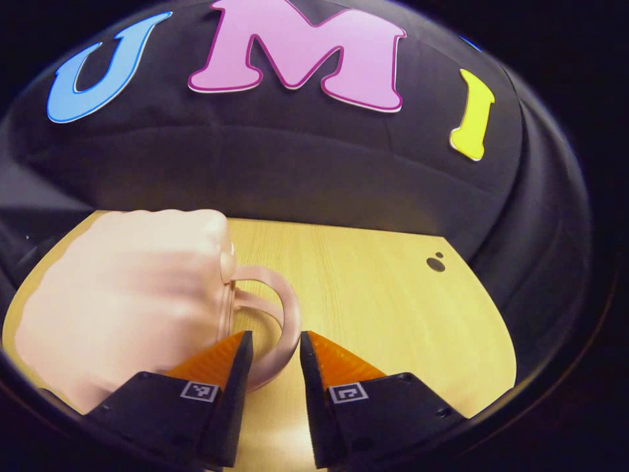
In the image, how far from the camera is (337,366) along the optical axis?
0.298 feet

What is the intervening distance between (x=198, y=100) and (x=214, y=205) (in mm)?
260

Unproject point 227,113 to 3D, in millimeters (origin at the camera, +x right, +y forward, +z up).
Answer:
(-135, 273, 236)

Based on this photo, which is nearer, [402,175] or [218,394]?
[218,394]

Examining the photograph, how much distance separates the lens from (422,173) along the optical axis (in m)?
0.42

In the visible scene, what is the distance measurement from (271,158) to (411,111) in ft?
0.98

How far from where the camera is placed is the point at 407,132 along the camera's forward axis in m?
0.34

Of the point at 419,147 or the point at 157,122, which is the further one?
the point at 419,147

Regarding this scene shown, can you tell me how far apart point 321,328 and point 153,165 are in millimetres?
468

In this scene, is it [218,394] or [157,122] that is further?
[157,122]

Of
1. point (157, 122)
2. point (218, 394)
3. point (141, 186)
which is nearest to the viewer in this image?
point (218, 394)

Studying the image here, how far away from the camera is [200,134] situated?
0.29 meters

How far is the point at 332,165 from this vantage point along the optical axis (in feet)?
1.27

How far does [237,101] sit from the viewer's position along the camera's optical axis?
0.849 feet

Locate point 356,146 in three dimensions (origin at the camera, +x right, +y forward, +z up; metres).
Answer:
(0.084, 0.359, 0.189)

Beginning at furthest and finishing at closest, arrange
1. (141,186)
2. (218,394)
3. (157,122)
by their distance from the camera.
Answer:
1. (141,186)
2. (157,122)
3. (218,394)

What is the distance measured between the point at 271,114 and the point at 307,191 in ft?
0.64

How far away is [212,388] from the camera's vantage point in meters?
0.06

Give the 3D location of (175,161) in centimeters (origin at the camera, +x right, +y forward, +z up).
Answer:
(-26.3, 31.8, 17.0)

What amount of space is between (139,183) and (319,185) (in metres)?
0.40

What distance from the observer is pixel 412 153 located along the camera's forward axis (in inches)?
14.96

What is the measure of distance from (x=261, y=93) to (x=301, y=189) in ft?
0.76

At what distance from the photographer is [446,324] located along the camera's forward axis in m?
0.33
